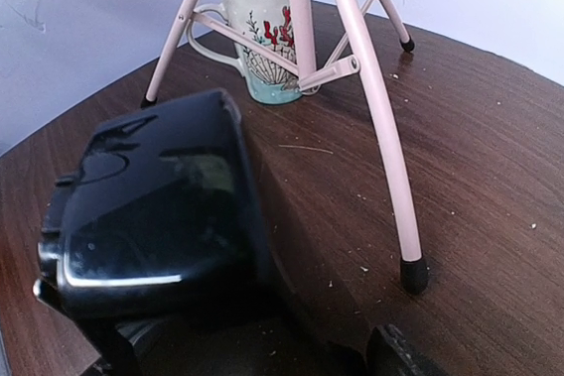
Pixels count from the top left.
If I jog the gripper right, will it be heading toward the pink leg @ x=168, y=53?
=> No
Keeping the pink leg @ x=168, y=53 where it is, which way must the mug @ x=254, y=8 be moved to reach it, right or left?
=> Left
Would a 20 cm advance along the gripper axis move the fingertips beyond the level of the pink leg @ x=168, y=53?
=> No
